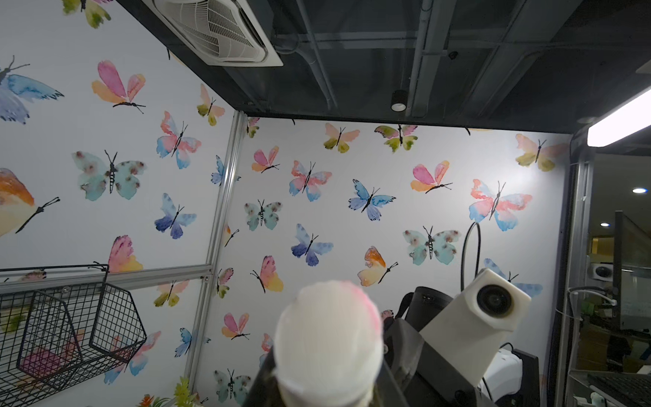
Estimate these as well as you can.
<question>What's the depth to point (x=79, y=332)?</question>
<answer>~0.493 m</answer>
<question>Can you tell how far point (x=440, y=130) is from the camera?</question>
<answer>~0.757 m</answer>
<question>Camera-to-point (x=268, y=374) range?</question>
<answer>~0.072 m</answer>
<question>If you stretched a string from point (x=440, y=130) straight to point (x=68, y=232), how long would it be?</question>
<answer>~0.934 m</answer>
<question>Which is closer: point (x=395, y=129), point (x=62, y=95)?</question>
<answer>Point (x=62, y=95)</answer>
